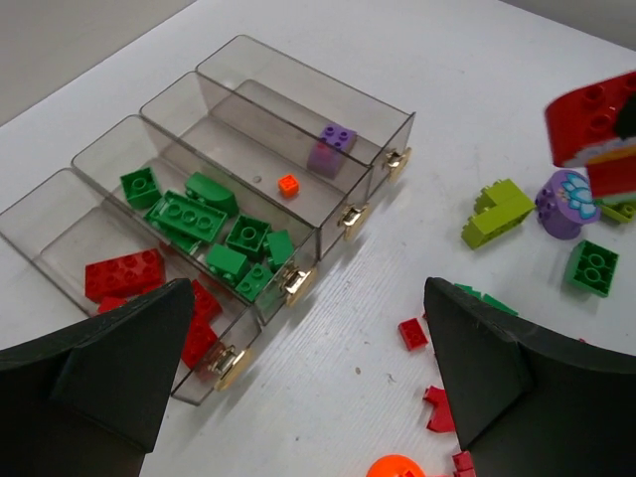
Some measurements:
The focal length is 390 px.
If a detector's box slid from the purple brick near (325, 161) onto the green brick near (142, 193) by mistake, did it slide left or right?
left

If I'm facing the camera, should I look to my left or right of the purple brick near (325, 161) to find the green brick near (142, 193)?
right

